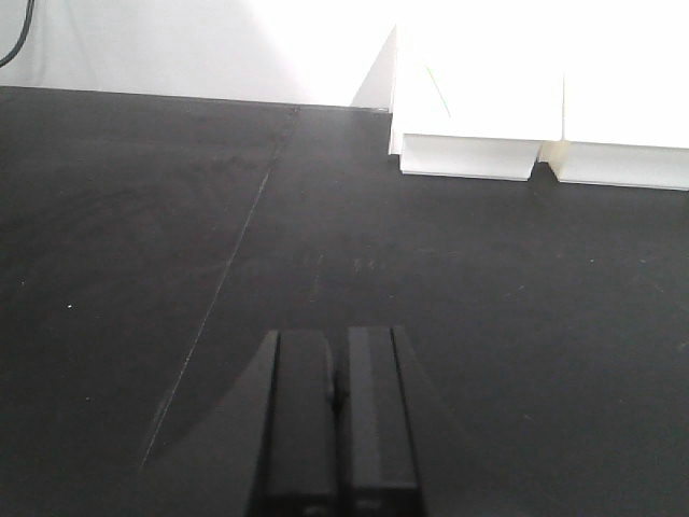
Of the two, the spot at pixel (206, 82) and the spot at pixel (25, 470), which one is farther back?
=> the spot at pixel (206, 82)
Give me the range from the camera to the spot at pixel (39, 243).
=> 41.5 cm
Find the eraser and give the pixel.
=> The camera can't see the eraser from here.
